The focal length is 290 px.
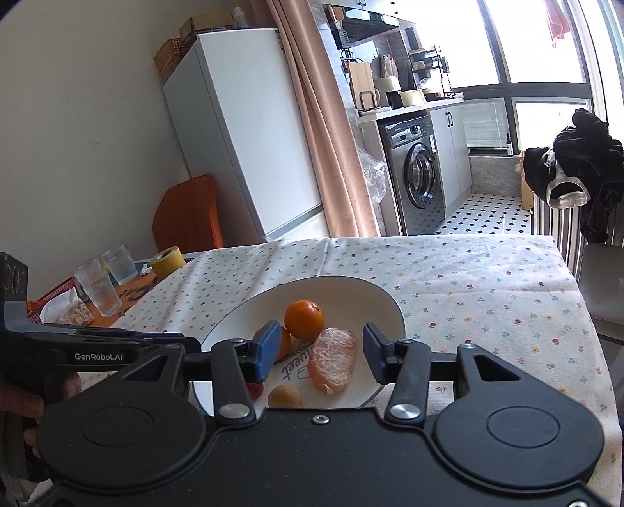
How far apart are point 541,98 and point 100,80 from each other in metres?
3.028

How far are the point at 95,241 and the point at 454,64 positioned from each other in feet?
9.897

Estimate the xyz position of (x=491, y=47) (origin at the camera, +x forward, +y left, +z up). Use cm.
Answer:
(164.7, -145.2, 177.6)

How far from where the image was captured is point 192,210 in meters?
1.192

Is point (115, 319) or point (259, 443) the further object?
point (115, 319)

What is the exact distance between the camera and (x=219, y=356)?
8.2 cm

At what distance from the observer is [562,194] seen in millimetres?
735

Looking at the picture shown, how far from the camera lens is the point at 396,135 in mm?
1568

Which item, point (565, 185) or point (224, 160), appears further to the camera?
point (224, 160)

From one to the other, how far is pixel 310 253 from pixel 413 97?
5.689ft

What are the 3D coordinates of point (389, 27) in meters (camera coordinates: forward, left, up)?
(1.668, -0.531, 1.767)

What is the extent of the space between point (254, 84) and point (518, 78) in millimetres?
2185

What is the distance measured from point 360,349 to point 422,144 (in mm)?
1817

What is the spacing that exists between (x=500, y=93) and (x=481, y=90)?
0.610ft

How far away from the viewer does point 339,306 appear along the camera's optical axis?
31.5 centimetres

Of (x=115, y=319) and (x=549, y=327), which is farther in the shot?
(x=115, y=319)

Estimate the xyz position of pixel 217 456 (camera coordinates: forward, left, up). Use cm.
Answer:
(4.2, 1.9, -3.7)

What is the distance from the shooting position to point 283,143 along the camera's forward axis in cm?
111.8

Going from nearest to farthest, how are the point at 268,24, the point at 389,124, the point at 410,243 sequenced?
the point at 410,243
the point at 268,24
the point at 389,124

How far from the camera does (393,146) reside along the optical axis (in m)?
1.558

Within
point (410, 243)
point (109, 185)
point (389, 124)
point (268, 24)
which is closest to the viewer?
point (410, 243)

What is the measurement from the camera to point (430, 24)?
1.923 meters

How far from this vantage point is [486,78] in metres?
1.894
